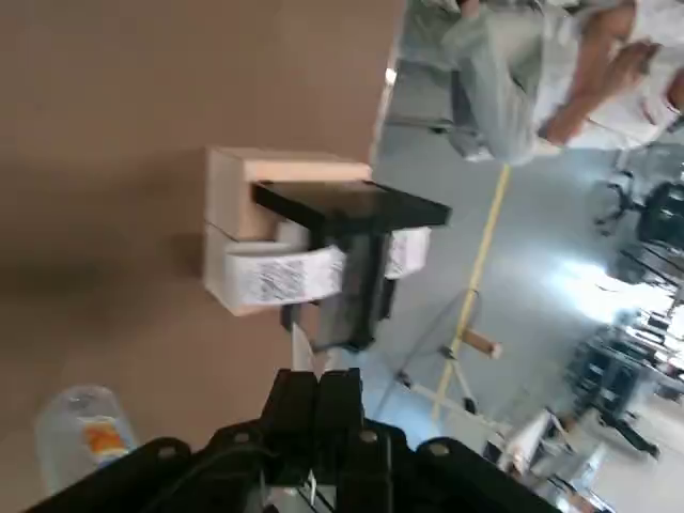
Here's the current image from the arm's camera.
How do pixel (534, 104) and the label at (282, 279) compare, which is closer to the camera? I'd say the label at (282, 279).
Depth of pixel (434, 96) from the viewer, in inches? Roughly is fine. About 71 in.
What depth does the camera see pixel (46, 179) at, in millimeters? Roughly 428 mm from the viewpoint.
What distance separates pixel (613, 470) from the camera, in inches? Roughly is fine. About 211 in from the camera.
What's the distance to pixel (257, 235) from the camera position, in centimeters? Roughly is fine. It's about 50 cm away.
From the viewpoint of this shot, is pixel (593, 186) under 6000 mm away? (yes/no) yes
